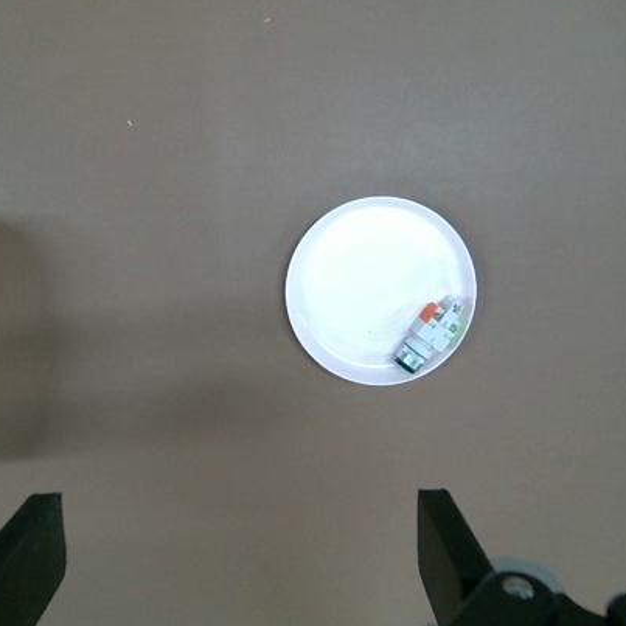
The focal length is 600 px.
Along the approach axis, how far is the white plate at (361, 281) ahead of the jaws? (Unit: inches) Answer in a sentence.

Only counting the approach direction, the white plate at (361, 281) is forward of the fingertip plane by 17.2in.

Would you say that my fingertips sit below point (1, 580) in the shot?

No.

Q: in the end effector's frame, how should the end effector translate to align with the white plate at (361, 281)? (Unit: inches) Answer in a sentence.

For a straight-on approach to the white plate at (361, 281), shift the end effector 3.7in to the right and 0.4in up.

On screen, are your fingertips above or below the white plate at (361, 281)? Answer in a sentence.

The fingertips appear below the white plate at (361, 281) in the frame.

